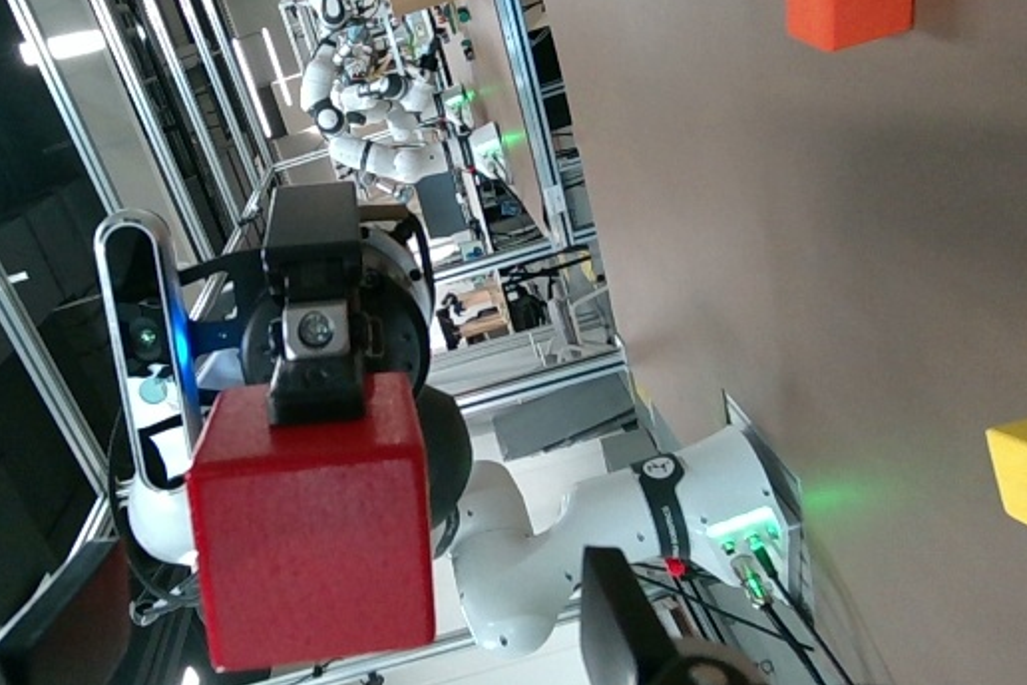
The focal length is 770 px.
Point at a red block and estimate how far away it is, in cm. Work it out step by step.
Location: (311, 514)
Endpoints: (196, 532), (427, 510)
Size in pixels = sqrt((427 - 196)**2 + (532 - 510)**2) = 232 px
Actual size ~ 5.6 cm
Depth = focal length * actual size / size in pixels = 770 * 5.6 / 232 = 18.6 cm
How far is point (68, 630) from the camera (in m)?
0.124
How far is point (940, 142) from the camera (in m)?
0.447
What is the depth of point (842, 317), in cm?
63.0
